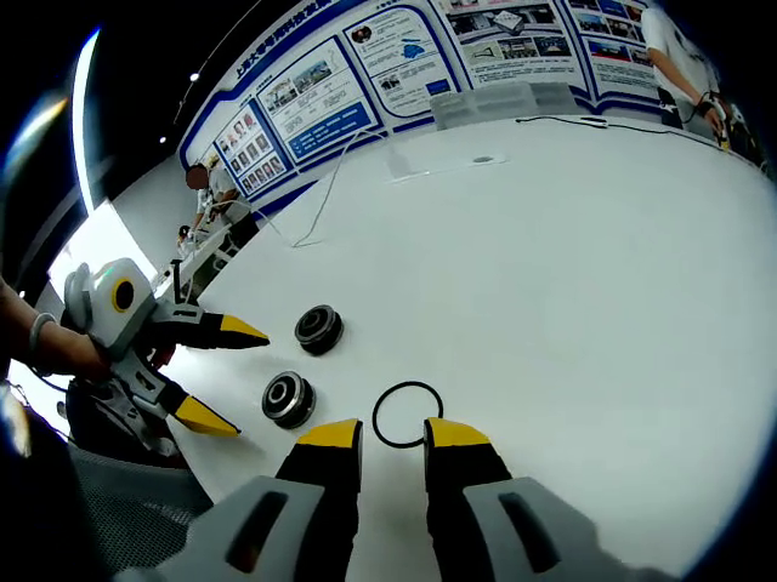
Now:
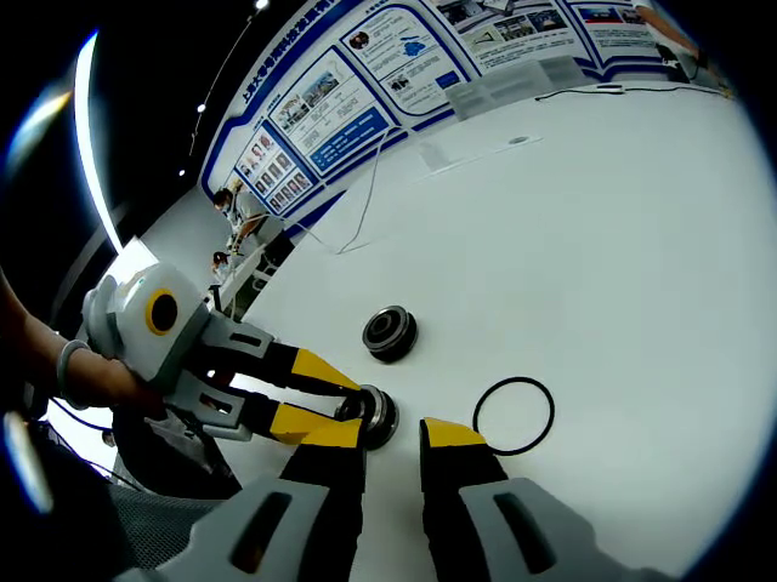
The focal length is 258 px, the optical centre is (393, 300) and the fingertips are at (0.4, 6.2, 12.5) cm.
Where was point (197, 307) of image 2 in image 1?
[148, 295]
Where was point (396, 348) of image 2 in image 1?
[321, 342]
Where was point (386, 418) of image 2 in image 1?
[303, 402]
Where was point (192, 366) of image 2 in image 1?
[137, 346]
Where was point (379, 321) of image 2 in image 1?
[310, 317]
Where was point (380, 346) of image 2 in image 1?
[308, 339]
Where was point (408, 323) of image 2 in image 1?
[334, 321]
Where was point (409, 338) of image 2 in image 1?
[333, 335]
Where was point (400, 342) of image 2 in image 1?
[324, 337]
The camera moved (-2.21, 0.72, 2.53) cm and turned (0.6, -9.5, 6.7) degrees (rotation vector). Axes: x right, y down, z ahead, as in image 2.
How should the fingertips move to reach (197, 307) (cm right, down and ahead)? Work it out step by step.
Match in image 1: (148, 295)
Lens distortion: too large to triangulate
Depth by eye ≈ 14.1 cm
Right of the camera ≈ -13.6 cm
Down from the camera ≈ 0.5 cm
Offset = (right, down, depth) - fingertips = (-13.6, 0.5, 14.1) - (0.4, 6.2, 12.5) = (-14.0, -5.7, 1.6) cm
Between the fingers? no
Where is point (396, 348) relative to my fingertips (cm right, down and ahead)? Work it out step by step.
Match in image 1: (321, 342)
Lens distortion: too large to triangulate
Depth by eye ≈ 18.2 cm
Right of the camera = (x - centre x) · depth / focal length = (396 - 393) · 18.2 / 258 = 0.2 cm
Down from the camera = (y - centre y) · depth / focal length = (348 - 300) · 18.2 / 258 = 3.4 cm
Offset = (right, down, depth) - fingertips = (0.2, 3.4, 18.2) - (0.4, 6.2, 12.5) = (-0.2, -2.8, 5.7) cm
Between the fingers? no
